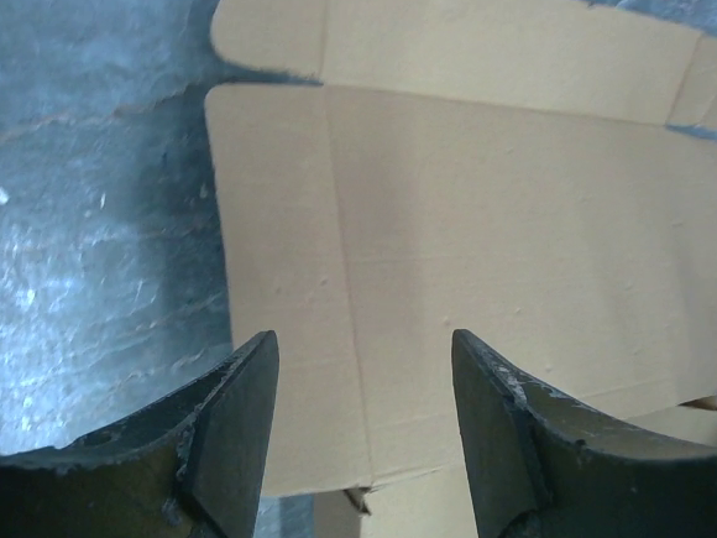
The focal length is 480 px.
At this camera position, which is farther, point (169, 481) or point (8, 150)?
point (8, 150)

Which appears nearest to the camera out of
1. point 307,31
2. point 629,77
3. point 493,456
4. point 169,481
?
point 169,481

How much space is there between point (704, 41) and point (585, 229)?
0.527 feet

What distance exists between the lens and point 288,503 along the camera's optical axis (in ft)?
0.823

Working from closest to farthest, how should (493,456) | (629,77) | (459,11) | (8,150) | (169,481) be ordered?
(169,481)
(493,456)
(8,150)
(459,11)
(629,77)

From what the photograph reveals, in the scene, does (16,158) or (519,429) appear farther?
(16,158)

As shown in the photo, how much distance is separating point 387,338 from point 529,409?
0.132 meters

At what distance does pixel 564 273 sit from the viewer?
0.263 meters

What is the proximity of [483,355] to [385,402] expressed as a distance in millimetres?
99

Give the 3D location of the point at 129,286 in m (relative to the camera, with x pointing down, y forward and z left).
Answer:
(0.007, 0.204, 0.097)

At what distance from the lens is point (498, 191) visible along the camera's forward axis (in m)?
0.260

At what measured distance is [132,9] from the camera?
190 millimetres

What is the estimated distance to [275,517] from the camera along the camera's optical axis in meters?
0.249

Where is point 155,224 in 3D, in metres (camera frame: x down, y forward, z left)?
(-0.019, 0.205, 0.086)

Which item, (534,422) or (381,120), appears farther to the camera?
(381,120)

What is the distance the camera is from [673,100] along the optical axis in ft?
1.055

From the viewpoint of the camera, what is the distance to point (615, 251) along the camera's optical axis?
28.0 cm

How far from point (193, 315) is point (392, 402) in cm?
9.6

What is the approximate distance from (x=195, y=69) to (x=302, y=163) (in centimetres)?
5.8

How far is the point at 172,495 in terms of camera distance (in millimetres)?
69

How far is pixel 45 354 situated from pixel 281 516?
14.0cm

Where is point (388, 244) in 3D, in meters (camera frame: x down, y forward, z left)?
(-0.012, 0.229, -0.014)

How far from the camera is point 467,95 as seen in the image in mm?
260
